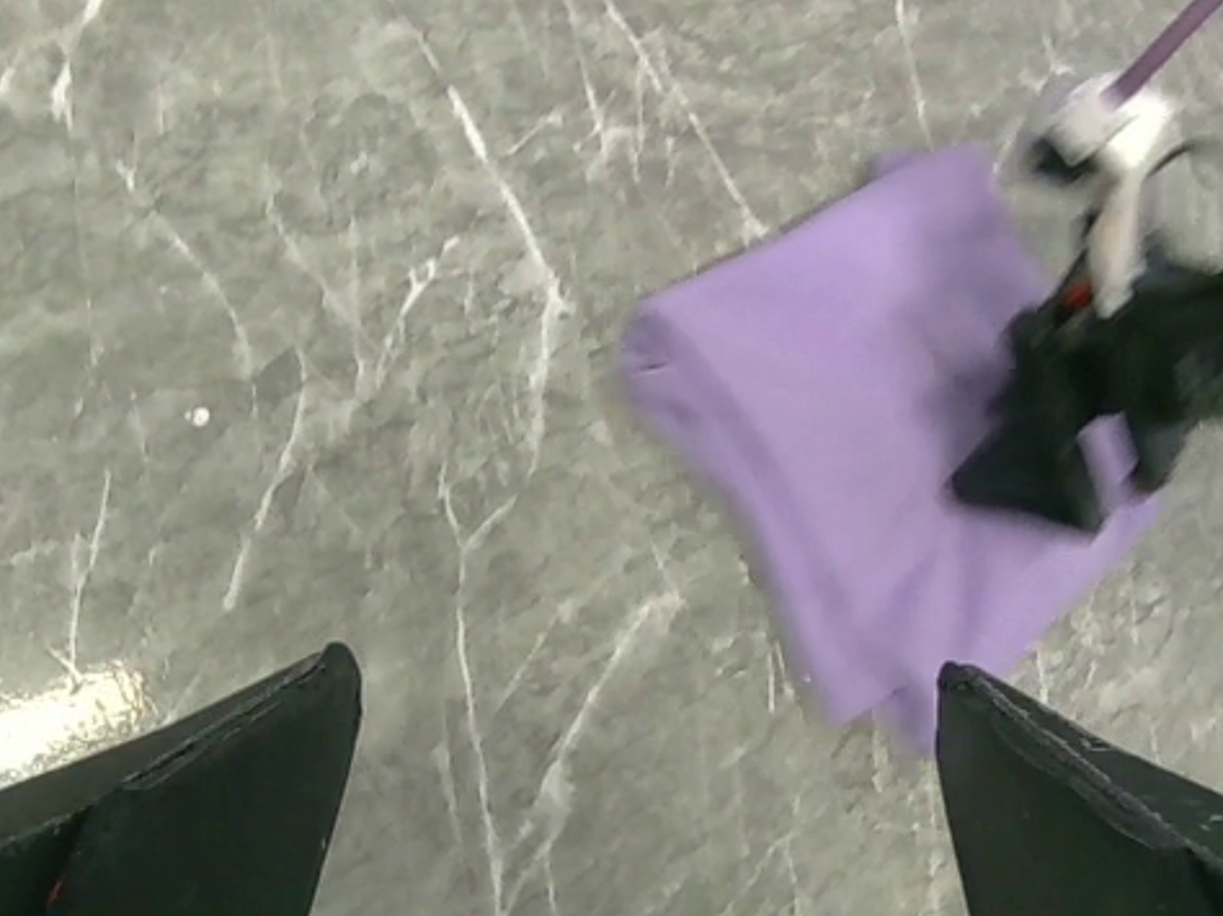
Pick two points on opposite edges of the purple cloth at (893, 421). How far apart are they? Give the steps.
Actual size ≈ 23.3 cm
Edges: (784, 233), (1028, 652)
Size in the image = √((1028 − 784)² + (652 − 233)²) = 485 px
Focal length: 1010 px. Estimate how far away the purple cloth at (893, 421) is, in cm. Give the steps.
Distance from the camera = focal length × actual size / size in the image = 1010 × 23.3 / 485 = 48.5 cm
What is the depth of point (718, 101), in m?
0.47
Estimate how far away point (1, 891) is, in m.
0.07
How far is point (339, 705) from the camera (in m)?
0.14
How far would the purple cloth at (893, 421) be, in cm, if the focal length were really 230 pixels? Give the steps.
Distance from the camera = focal length × actual size / size in the image = 230 × 23.3 / 485 = 11.0 cm
